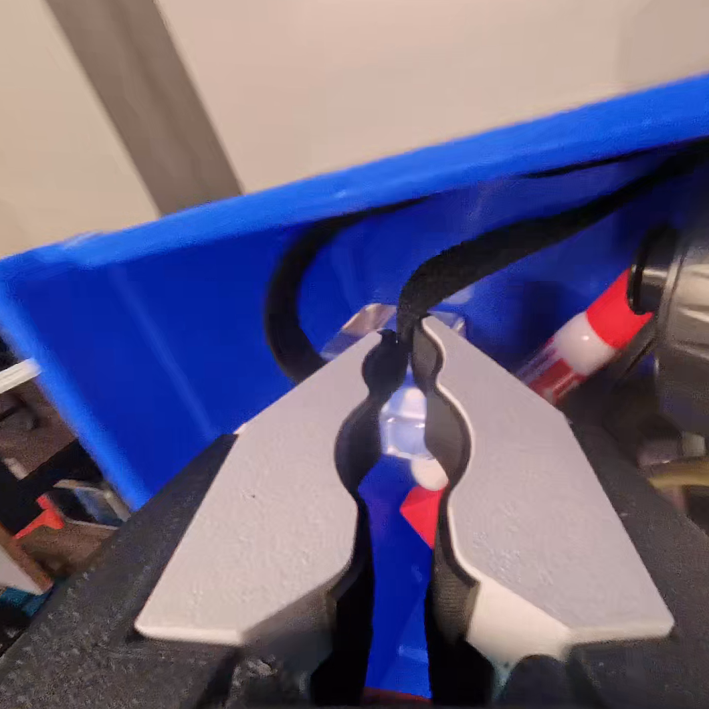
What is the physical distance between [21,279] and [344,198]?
0.272ft

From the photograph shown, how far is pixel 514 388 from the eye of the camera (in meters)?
0.104

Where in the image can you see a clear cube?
(401,427)

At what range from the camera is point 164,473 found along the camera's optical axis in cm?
14.3

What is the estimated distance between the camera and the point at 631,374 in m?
0.141

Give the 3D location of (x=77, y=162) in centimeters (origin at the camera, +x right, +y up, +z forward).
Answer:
(-10.9, 7.6, 23.3)

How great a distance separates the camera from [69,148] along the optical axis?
0.231m

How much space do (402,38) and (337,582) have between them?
0.459ft

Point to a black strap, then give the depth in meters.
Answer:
(488,257), 0.125 meters

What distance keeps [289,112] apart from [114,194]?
9.6cm

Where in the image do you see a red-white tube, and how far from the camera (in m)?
(585,341), 0.129 m

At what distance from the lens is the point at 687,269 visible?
8.8cm

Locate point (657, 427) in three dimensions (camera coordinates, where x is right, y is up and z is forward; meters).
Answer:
(0.080, -0.019, 0.133)

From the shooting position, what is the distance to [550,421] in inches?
3.71

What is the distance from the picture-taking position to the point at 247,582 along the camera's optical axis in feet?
0.228

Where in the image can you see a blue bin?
(175, 334)

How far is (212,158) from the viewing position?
0.200m
